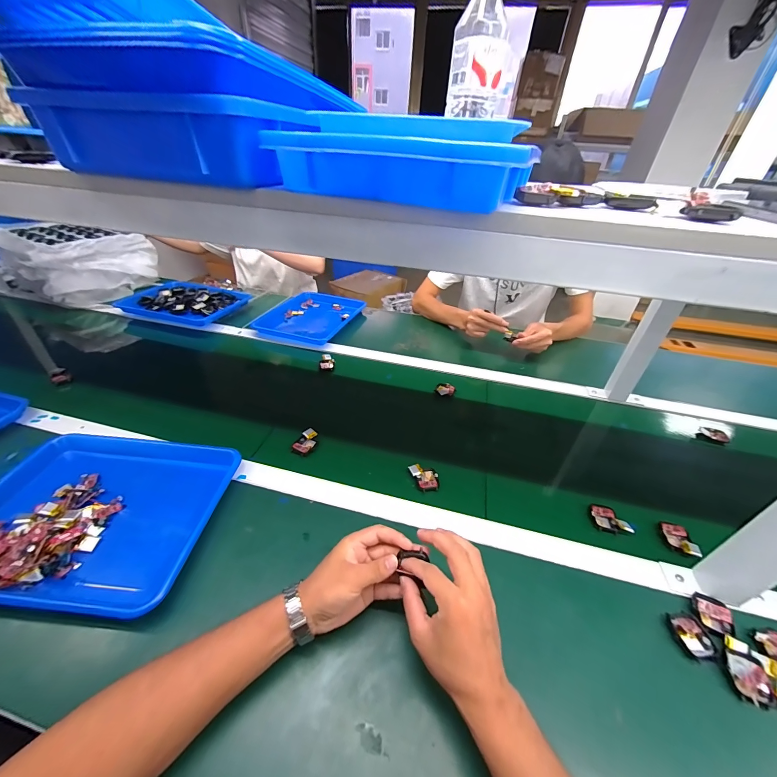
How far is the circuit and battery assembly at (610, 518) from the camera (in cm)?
51.0
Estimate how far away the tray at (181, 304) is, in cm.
105.3
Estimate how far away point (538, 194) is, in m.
0.299
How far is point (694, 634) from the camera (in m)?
0.385
